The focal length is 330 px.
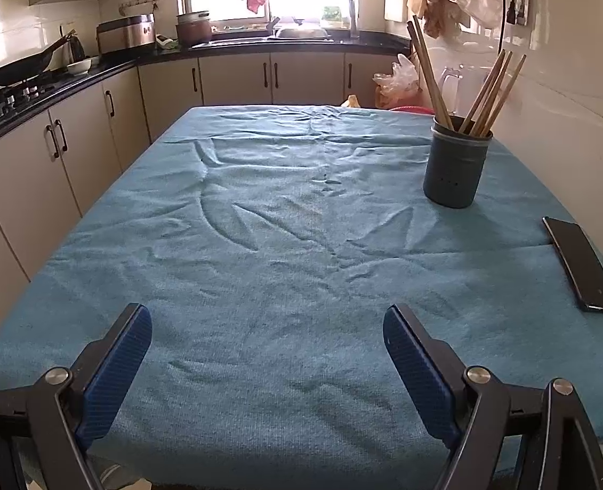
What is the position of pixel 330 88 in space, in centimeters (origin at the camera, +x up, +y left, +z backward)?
(77.4, -15.8, -150.4)

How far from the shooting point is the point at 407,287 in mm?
284

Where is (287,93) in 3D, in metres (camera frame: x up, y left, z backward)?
(0.759, 0.059, -1.520)

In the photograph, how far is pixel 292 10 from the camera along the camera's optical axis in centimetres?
171.9

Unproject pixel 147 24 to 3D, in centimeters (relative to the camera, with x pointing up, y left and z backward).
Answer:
(117.8, 80.2, -131.9)

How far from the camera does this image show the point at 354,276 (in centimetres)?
29.5

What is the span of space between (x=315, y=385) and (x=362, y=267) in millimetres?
130

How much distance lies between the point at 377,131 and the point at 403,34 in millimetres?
1297

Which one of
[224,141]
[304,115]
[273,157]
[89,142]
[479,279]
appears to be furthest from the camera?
[89,142]

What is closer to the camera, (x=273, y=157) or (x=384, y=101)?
(x=273, y=157)

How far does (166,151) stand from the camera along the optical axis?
502 mm

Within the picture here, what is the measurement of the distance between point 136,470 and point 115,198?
1.105ft

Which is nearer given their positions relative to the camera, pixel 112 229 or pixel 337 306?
pixel 337 306

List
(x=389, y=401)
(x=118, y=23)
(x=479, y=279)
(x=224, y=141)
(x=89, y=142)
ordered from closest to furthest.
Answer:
(x=389, y=401)
(x=479, y=279)
(x=224, y=141)
(x=89, y=142)
(x=118, y=23)

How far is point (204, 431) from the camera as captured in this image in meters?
0.175

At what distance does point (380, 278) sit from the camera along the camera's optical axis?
294 millimetres

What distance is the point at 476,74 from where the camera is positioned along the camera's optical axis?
516 mm

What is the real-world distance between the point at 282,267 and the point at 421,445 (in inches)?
7.68

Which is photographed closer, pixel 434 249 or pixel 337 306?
pixel 337 306

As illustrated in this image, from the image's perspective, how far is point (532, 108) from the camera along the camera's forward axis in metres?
0.582

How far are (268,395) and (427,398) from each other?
5.69 inches

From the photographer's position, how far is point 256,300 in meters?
0.268

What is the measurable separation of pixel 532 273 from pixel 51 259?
1.728ft
